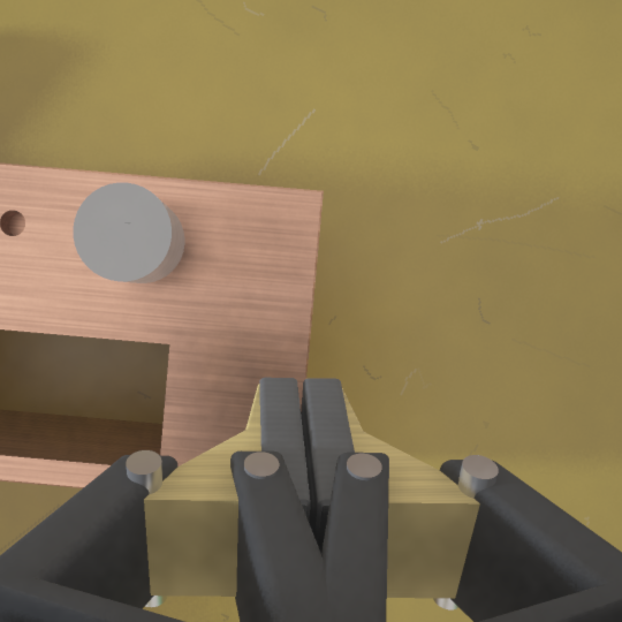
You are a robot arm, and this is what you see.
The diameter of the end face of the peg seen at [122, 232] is 2.2 centimetres.
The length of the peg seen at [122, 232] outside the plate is 2.6 centimetres.
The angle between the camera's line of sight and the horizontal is 86 degrees.
